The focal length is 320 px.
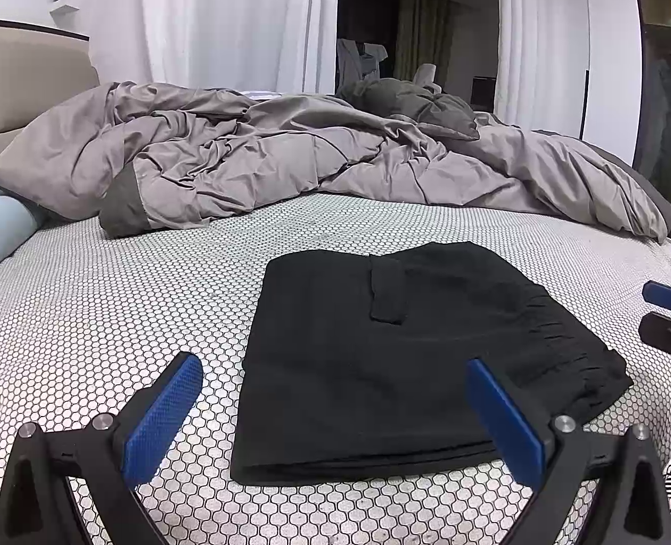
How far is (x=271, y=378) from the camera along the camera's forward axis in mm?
232

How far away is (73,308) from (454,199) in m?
0.819

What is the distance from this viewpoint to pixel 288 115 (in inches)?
31.23

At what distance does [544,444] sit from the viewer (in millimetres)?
59

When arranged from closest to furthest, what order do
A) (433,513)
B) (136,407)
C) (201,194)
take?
(136,407) < (433,513) < (201,194)

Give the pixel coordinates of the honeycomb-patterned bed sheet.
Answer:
(111, 311)

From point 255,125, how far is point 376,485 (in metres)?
0.874

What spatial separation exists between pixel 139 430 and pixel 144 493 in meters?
0.162

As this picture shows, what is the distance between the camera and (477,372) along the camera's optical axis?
10.1 centimetres

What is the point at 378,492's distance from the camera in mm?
178

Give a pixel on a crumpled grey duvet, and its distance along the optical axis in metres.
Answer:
[290, 161], 0.685 metres

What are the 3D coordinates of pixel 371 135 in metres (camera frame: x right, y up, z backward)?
(0.099, 0.369, -0.793)

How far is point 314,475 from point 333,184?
66.9 centimetres

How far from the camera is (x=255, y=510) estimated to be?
159 mm

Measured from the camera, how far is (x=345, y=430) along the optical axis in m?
0.198

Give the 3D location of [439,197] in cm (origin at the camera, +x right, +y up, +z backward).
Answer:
(25.7, 18.4, -73.5)

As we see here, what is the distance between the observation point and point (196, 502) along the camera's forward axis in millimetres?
155

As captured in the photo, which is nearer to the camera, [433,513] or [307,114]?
[433,513]

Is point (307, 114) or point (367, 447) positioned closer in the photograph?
point (367, 447)
